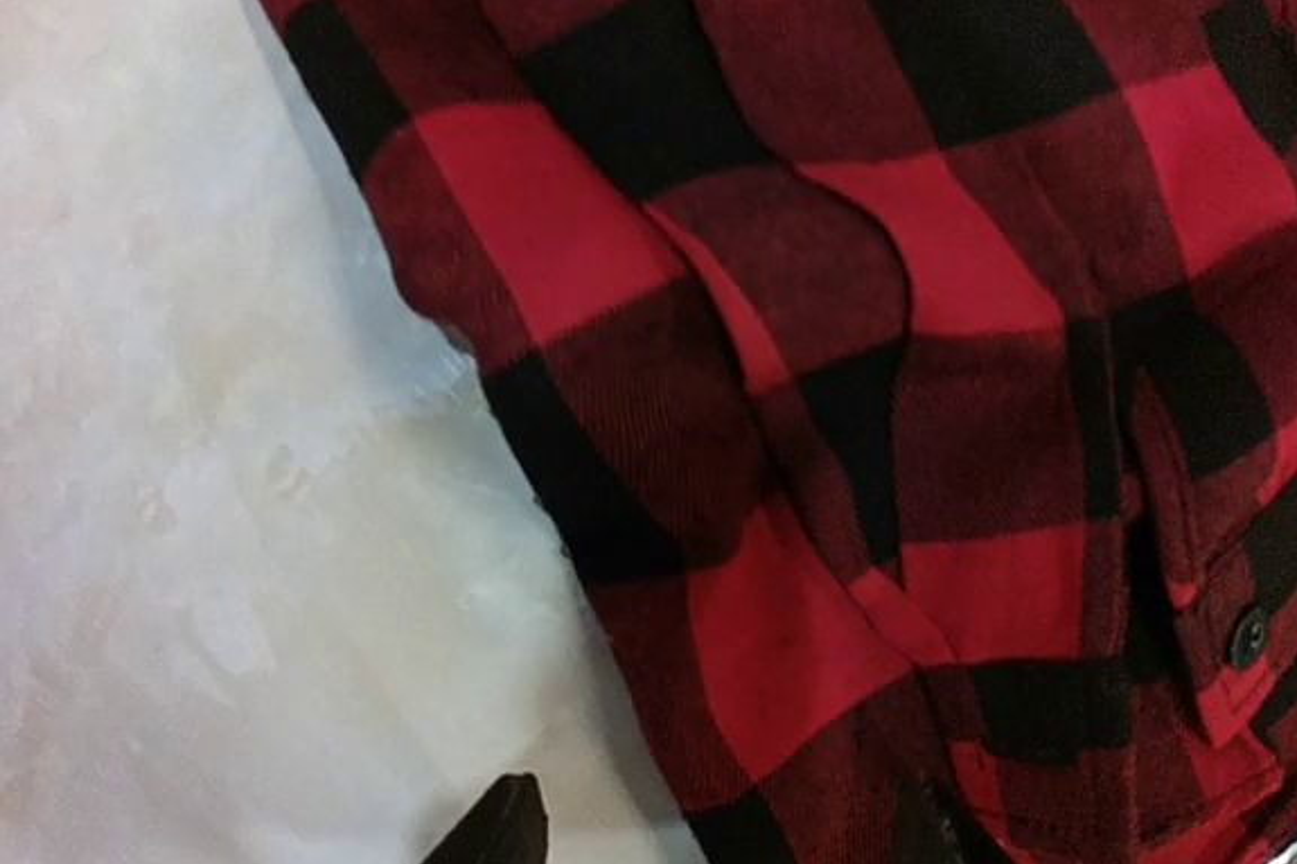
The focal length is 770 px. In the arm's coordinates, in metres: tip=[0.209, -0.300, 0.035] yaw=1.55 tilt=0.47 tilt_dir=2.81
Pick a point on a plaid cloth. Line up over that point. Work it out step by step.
Plaid cloth: at (934, 271)
Where the gripper would land: (696, 750)
Offset right in the picture ~ 0.038 m
Offset up in the picture ~ 0.077 m
Picture right, in the arm's axes = (cos(yaw), sin(yaw)) = (cos(1.55), sin(1.55)) = (0.021, 1.000)
Picture up, in the arm's axes = (-sin(yaw), cos(yaw)) = (-1.000, 0.021)
Move = offset right * picture right + offset up * picture up = 0.038 * (0.021, 1.000) + 0.077 * (-1.000, 0.021) = (-0.076, 0.040) m
New position = tip + move = (0.209, -0.300) + (-0.076, 0.040) = (0.133, -0.260) m
Length of the move = sqrt((-0.076)**2 + 0.040**2) = 0.086 m
Lined up to begin with (within 0.02 m)? 0.086 >= 0.02, so no
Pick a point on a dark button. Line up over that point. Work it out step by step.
Dark button: at (1250, 632)
Where the gripper would land: (696, 750)
Offset right in the picture ~ 0.111 m
Offset up in the picture ~ 0.010 m
Picture right, in the arm's axes = (cos(yaw), sin(yaw)) = (cos(1.55), sin(1.55)) = (0.021, 1.000)
Picture up, in the arm's axes = (-sin(yaw), cos(yaw)) = (-1.000, 0.021)
Move = offset right * picture right + offset up * picture up = 0.111 * (0.021, 1.000) + 0.010 * (-1.000, 0.021) = (-0.008, 0.111) m
New position = tip + move = (0.209, -0.300) + (-0.008, 0.111) = (0.201, -0.189) m
Length of the move = sqrt((-0.008)**2 + 0.111**2) = 0.111 m
Lined up to begin with (within 0.02 m)? 0.111 >= 0.02, so no
